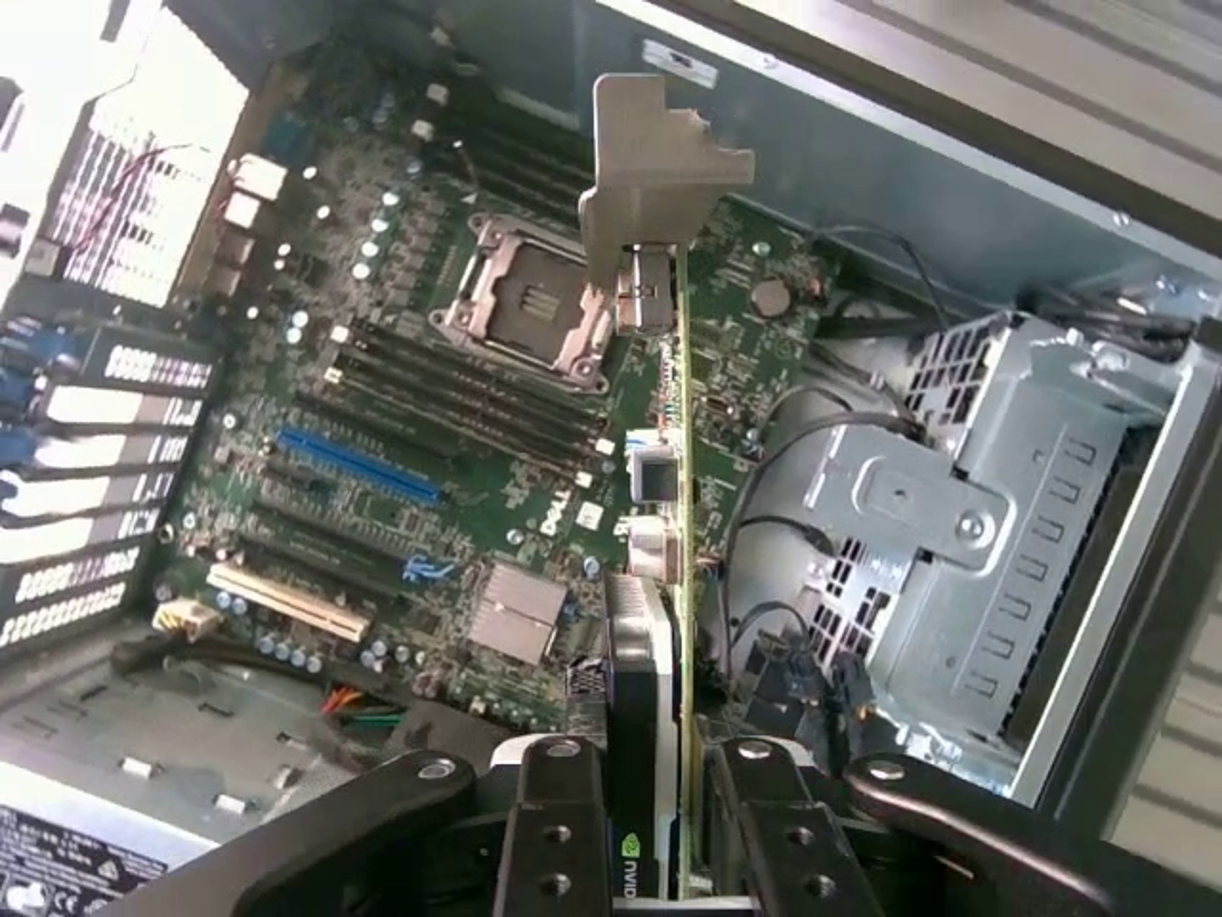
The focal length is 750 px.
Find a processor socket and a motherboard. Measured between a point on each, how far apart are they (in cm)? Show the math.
Processor socket: at (527, 314), depth ≈ 40.2 cm
Motherboard: at (405, 501), depth ≈ 40.6 cm
Difference across the image ≈ 12.0 cm
Depth difference = 40.6 - 40.2 = 0.4 cm
Distance = √(difference across the image² + depth difference²) = √(12.0² + 0.4²) = 12.0 cm
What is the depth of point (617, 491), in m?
0.408
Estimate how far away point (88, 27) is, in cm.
26.3
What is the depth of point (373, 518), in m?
0.405
